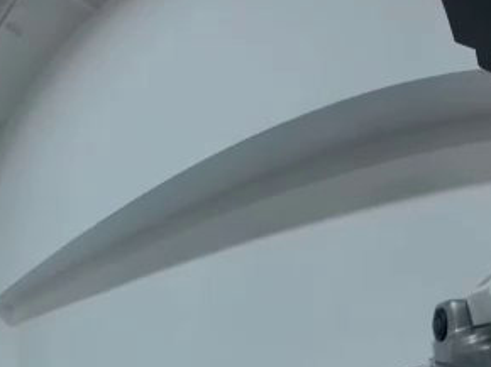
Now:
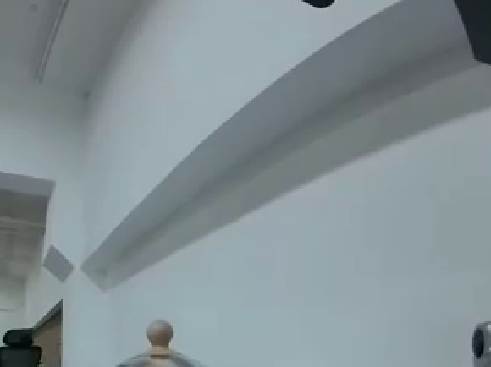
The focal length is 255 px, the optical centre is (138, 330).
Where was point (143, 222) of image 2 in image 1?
[40, 277]
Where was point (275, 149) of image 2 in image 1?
[137, 240]
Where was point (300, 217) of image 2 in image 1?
[148, 299]
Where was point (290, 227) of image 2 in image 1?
[142, 305]
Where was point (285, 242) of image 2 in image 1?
[138, 316]
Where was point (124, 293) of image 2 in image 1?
[28, 331]
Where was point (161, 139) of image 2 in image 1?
[54, 216]
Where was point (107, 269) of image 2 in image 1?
[15, 305]
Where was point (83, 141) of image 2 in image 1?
out of view
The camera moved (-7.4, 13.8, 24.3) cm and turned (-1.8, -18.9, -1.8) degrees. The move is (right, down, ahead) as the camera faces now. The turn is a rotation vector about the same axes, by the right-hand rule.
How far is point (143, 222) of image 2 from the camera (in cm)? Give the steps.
Same point in image 1: (40, 277)
Lens distortion: too large to triangulate
Estimated depth: about 97.5 cm
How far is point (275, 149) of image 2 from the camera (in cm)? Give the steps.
Same point in image 1: (137, 240)
Lens distortion: too large to triangulate
Estimated depth: about 52.1 cm
